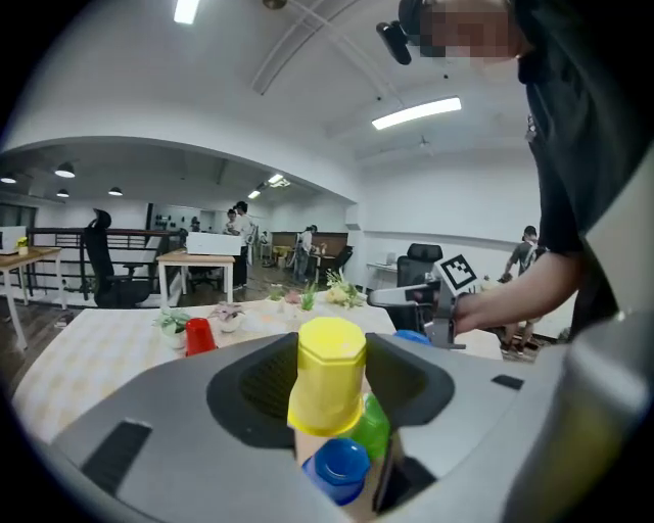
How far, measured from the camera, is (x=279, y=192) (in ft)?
19.31

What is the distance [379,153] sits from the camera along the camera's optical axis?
9.618ft

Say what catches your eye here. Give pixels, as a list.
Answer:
- blue cup (339, 465)

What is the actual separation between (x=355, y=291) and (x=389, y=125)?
244.5 centimetres

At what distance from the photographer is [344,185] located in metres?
3.24

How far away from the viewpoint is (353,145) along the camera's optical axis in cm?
300.3

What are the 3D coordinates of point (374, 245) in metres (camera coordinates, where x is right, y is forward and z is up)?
(1.050, 3.554, 0.351)

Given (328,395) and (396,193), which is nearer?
(328,395)

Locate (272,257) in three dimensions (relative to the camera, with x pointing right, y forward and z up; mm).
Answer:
(-2335, 6030, 104)

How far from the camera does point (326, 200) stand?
465.5 centimetres

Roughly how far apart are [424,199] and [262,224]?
225.42 inches

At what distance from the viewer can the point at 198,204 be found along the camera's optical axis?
459.4cm

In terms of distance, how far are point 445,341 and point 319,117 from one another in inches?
142.68

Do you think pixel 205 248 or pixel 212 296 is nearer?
pixel 205 248

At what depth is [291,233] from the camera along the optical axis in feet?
18.87

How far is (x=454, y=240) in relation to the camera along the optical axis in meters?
2.40

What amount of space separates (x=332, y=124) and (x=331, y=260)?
3.11 meters

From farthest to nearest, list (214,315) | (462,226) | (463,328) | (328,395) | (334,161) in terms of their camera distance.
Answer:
(334,161) → (462,226) → (214,315) → (463,328) → (328,395)
